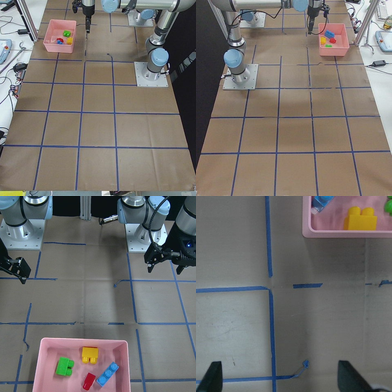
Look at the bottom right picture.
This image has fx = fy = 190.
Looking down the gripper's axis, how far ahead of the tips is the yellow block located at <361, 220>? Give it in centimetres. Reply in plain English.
For the fingertips to be even with the yellow block located at <361, 220>, the arm must advance 29.2 centimetres.

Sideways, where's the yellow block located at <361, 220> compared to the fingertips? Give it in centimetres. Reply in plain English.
For the fingers to line up with the yellow block located at <361, 220>, the hand should shift 19.9 centimetres to the right.

